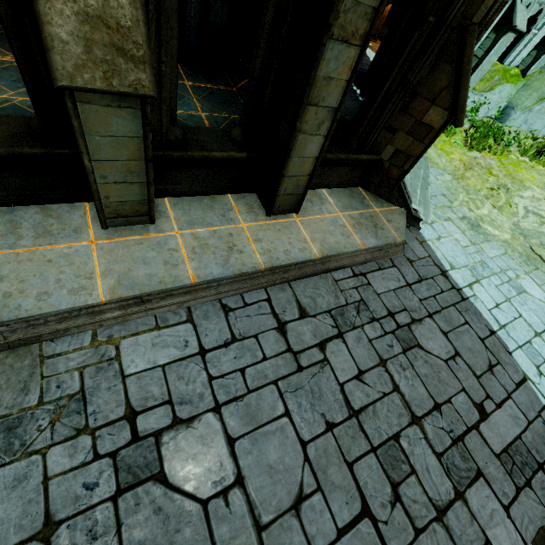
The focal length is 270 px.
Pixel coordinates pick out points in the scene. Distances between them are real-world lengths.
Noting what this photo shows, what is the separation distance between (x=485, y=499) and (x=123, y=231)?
248 inches

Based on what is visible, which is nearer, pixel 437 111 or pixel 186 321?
pixel 186 321

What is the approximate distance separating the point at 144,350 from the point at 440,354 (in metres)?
4.89

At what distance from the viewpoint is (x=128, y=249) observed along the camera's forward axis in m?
3.82

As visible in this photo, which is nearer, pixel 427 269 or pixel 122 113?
pixel 122 113

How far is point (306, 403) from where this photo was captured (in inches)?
146

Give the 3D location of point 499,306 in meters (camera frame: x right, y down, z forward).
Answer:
(5.16, 0.78, 6.20)

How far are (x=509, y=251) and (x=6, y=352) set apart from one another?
35.8 ft

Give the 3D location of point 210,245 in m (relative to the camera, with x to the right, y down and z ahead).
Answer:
(-0.97, -0.42, 4.29)

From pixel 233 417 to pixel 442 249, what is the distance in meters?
6.25

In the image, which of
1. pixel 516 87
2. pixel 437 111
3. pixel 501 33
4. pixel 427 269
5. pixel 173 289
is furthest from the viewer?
pixel 516 87

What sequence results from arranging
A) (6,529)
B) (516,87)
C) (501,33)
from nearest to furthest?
(6,529)
(501,33)
(516,87)

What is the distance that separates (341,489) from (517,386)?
13.6ft

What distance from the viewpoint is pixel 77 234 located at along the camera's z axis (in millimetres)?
3715

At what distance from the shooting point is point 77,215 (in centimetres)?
388

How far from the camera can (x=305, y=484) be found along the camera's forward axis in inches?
126

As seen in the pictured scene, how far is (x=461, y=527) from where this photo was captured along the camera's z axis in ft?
11.3

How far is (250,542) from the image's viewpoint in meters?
2.77

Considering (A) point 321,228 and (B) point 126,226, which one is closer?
(B) point 126,226

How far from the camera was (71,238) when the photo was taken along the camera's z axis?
3.66m

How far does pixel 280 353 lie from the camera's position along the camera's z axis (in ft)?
13.0

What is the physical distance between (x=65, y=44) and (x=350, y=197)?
5350mm

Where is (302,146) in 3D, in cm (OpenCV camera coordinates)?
(47, -194, 420)
